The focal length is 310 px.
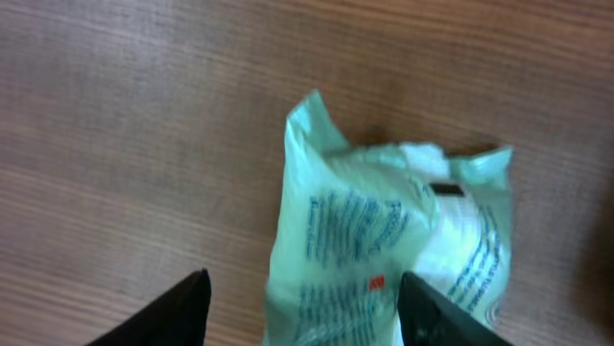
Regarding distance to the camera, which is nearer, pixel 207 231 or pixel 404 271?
pixel 404 271

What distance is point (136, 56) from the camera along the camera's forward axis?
0.113 m

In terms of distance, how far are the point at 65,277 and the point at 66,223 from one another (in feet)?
0.085

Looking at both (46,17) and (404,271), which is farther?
(46,17)

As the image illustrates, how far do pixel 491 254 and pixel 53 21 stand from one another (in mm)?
172

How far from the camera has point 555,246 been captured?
111 millimetres

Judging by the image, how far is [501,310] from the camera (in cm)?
11.9

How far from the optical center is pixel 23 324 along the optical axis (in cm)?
14.4

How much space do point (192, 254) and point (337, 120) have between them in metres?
0.079

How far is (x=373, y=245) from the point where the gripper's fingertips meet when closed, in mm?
25

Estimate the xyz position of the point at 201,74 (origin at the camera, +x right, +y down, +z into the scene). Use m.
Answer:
(-0.037, -0.035, 0.112)

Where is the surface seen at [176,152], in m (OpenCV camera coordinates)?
(-0.049, -0.008, 0.119)

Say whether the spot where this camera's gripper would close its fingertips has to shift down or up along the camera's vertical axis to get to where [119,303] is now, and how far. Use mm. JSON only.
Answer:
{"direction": "down", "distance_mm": 23}

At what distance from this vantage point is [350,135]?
0.364 feet

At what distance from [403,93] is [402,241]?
0.050 metres

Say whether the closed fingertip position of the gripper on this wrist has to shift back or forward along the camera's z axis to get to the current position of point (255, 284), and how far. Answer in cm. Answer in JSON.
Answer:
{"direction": "forward", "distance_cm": 3.2}

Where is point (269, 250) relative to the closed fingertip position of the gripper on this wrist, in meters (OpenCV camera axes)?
(-0.014, -0.004, 0.029)

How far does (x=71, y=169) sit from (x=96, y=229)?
0.026m

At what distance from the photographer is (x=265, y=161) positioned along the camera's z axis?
0.116 metres

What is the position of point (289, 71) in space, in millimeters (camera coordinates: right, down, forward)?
(-5, -35, 109)

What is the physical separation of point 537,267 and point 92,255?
17.8 centimetres

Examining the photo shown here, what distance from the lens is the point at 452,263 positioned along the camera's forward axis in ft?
0.310

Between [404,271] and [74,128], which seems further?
[74,128]

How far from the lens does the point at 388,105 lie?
0.108m

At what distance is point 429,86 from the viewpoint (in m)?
0.105
